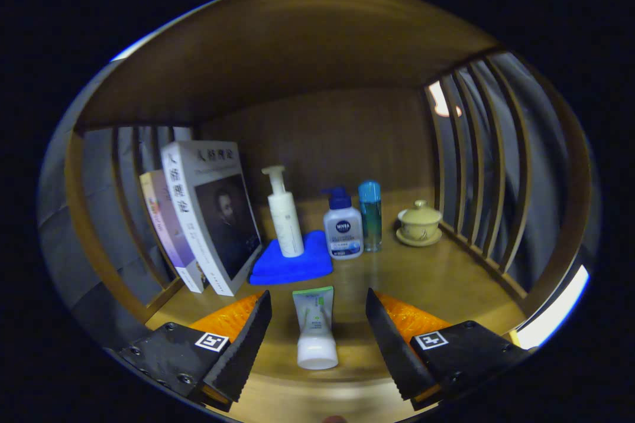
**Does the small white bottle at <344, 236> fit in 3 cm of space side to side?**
nope

